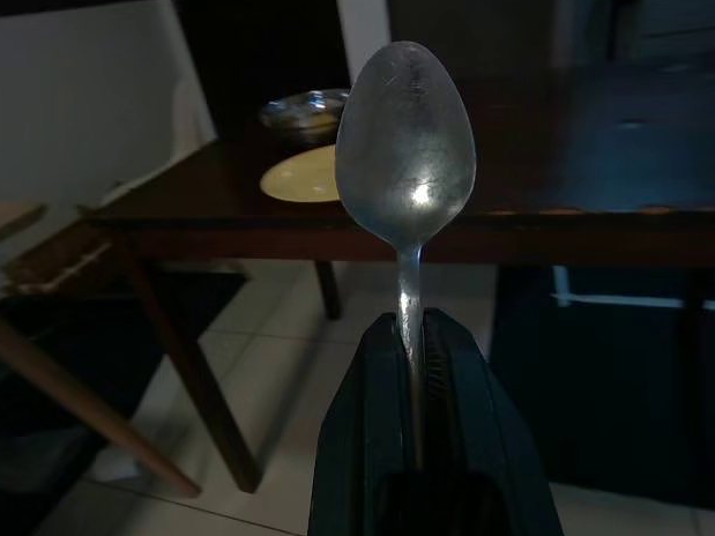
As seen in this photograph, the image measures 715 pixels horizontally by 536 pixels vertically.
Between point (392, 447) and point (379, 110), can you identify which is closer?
point (392, 447)

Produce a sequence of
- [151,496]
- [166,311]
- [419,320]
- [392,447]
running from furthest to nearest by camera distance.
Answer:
1. [151,496]
2. [166,311]
3. [419,320]
4. [392,447]

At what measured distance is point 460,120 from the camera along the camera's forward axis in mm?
123

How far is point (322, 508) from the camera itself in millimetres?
65

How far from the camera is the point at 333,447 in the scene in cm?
7.2

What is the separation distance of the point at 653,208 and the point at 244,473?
871mm

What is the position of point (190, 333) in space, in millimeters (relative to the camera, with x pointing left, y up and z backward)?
(284, -110, -793)

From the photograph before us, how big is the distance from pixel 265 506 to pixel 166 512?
0.21m

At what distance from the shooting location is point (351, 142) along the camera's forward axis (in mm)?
127

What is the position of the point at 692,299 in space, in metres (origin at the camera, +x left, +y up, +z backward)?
(-0.768, -0.073, -1.074)

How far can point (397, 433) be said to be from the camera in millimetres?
71

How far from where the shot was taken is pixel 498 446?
70 mm

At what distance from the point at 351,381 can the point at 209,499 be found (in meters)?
1.06

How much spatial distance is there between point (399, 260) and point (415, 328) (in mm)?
24

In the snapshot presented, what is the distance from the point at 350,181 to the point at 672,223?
1.300ft

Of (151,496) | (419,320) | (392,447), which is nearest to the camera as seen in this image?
(392,447)

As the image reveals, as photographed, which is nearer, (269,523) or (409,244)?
(409,244)

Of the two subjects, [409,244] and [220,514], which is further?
[220,514]

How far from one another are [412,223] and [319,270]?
121.6cm

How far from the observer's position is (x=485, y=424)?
72 millimetres

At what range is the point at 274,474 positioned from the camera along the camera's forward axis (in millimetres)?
1006

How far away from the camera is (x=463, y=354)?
3.35 inches

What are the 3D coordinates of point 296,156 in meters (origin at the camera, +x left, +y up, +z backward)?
(0.089, 0.164, -0.683)
